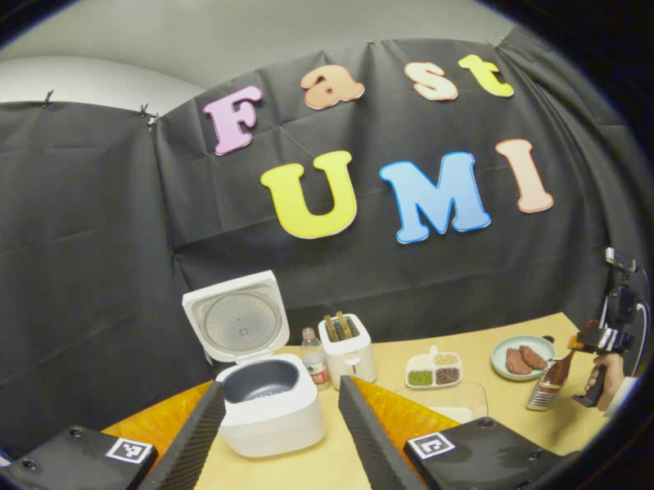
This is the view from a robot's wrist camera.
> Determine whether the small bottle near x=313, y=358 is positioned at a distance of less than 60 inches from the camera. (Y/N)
Y
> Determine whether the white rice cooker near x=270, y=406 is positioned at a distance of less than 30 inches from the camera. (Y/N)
Y
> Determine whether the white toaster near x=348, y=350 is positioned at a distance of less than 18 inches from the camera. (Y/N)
N
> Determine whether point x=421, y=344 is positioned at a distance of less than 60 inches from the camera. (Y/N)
Y
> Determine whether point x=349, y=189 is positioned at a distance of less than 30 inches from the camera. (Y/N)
N
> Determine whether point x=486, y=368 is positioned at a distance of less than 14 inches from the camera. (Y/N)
N
